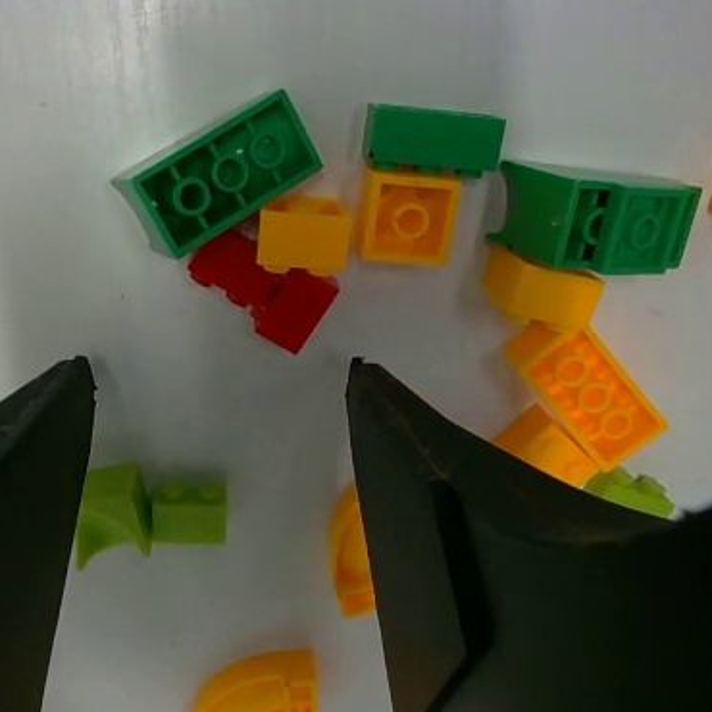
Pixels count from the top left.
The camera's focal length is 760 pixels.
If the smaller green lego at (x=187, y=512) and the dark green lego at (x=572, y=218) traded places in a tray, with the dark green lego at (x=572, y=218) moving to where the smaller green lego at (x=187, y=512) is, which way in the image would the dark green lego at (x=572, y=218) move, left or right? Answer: left
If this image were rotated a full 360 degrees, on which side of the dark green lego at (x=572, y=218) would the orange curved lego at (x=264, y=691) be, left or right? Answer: left
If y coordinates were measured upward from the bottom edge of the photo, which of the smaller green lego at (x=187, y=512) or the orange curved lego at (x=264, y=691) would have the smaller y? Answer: the orange curved lego
